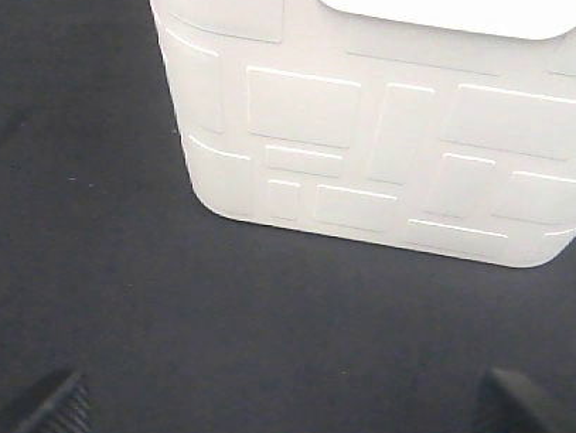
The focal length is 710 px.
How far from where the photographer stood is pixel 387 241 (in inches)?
15.17

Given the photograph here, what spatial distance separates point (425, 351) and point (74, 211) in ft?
0.673

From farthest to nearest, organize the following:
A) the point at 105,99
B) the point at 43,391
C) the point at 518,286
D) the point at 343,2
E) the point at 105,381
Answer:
the point at 105,99, the point at 518,286, the point at 105,381, the point at 343,2, the point at 43,391

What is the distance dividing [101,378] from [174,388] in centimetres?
3.6

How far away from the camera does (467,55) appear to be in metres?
0.260

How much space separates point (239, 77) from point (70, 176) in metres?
0.164

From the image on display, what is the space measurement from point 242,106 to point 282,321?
0.116 m

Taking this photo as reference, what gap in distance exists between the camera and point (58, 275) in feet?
1.215

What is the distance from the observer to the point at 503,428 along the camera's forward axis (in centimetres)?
10.7

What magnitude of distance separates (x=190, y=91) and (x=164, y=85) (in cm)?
15.5

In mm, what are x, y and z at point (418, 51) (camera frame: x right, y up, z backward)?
(48, 60, -262)

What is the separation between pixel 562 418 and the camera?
9.8 centimetres

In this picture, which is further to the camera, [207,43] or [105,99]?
[105,99]

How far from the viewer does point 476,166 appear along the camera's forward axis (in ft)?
1.034

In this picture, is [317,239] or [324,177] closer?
[324,177]

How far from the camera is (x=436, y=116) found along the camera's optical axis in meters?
0.291

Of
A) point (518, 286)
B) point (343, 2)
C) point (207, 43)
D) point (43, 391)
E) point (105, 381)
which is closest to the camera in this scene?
point (43, 391)

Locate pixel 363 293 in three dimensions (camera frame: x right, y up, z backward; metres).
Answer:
(0.040, -0.041, -0.372)

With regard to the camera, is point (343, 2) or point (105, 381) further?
point (105, 381)

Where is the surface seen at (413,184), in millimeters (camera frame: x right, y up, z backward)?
(59, 15, -334)

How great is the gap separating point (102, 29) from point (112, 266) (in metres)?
0.192

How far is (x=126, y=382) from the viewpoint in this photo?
0.337 m

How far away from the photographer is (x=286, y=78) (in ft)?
0.938
